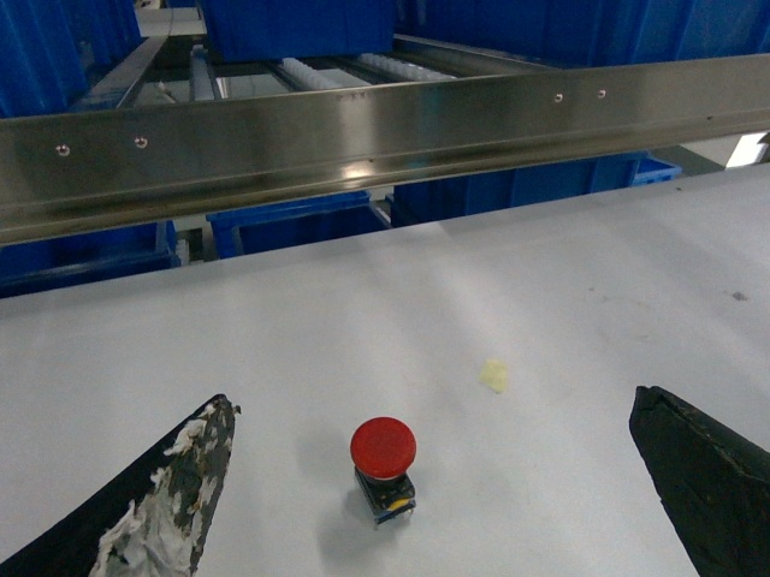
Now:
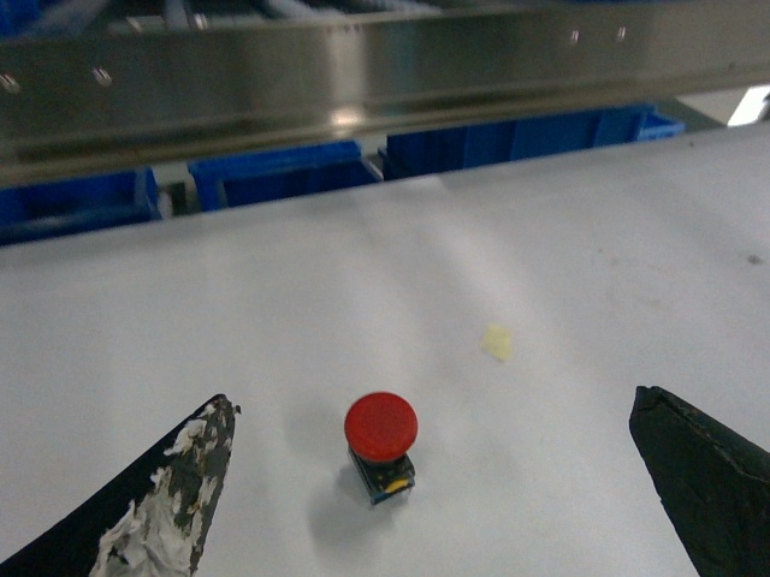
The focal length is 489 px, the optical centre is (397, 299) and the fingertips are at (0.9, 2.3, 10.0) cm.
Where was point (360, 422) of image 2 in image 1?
[364, 444]
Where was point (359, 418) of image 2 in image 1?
[363, 440]
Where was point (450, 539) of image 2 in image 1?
[450, 557]
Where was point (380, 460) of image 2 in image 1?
[383, 479]
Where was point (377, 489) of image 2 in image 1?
[380, 508]
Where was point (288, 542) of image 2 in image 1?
[299, 559]
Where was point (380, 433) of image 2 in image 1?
[382, 453]
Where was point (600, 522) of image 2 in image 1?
[592, 543]
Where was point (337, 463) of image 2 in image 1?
[344, 486]
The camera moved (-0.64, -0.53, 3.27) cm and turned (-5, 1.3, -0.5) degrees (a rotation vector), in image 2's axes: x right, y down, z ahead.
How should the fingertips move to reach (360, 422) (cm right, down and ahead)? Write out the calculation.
Same point in image 1: (364, 444)
Lens distortion: small
Without the rotation = (364, 444) rotated by (5, -1.3, 0.5) degrees = (353, 399)
Disparity in y = 399 - 422 = -23 px
Pixels from centre = 399 - 299 = 100 px
Depth = (focal length · move down - pixels from centre · move ahead) / disparity = (489 · (-0.53) - 100 · 3.27) / (-23) = (-259.17 - 327) / (-23) = -586.17 / (-23) = 25.5 cm
Right of the camera = (x - centre x) · depth / focal length = (360 - 397) · 25.5 / 489 = -1.9 cm
Down from the camera = (y - centre y) · depth / focal length = (422 - 299) · 25.5 / 489 = 6.4 cm
From the fingertips = (right, down, depth) - fingertips = (-1.9, 6.4, 25.5) - (0.9, 2.3, 10.0) = (-2.8, 4.1, 15.5) cm
Would closing now pinch that exact spot? no
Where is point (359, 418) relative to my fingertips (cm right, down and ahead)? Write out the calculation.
Same point in image 1: (363, 440)
Lens distortion: small
Without the rotation = (363, 440) rotated by (5, -1.3, 0.5) degrees = (352, 395)
Disparity in y = 395 - 418 = -23 px
Pixels from centre = 395 - 299 = 96 px
Depth = (focal length · move down - pixels from centre · move ahead) / disparity = (489 · (-0.53) - 96 · 3.27) / (-23) = (-259.17 - 313.92) / (-23) = -573.09 / (-23) = 24.9 cm
Right of the camera = (x - centre x) · depth / focal length = (359 - 397) · 24.9 / 489 = -1.9 cm
Down from the camera = (y - centre y) · depth / focal length = (418 - 299) · 24.9 / 489 = 6.1 cm
From the fingertips = (right, down, depth) - fingertips = (-1.9, 6.1, 24.9) - (0.9, 2.3, 10.0) = (-2.8, 3.8, 14.9) cm
Would closing now pinch that exact spot? no
